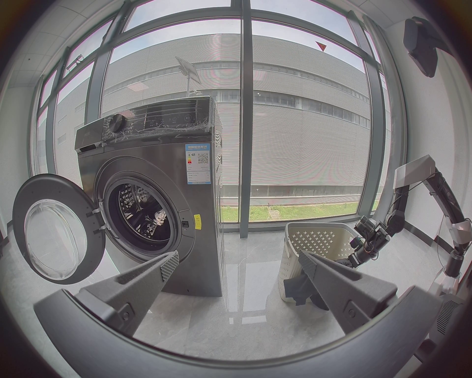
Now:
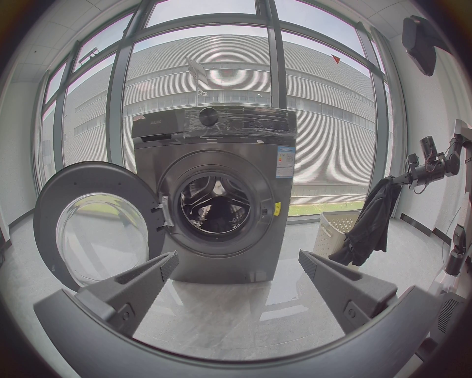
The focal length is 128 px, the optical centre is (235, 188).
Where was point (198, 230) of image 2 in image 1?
[136, 236]
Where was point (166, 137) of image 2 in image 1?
[94, 147]
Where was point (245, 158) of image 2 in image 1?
[152, 163]
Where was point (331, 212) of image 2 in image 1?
[301, 224]
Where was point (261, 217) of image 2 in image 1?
[183, 230]
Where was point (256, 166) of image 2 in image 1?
[163, 171]
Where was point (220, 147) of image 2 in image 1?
[128, 153]
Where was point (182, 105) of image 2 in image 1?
hidden
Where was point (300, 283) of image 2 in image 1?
[255, 303]
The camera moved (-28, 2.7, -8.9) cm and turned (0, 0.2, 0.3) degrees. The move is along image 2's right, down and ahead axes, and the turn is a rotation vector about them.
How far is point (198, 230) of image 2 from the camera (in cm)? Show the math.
Match in image 1: (136, 236)
Lens distortion: too large to triangulate
Depth by eye ≈ 57.0 cm
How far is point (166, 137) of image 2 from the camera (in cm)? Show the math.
Match in image 1: (94, 147)
Lens distortion: too large to triangulate
Depth by eye ≈ 38.0 cm
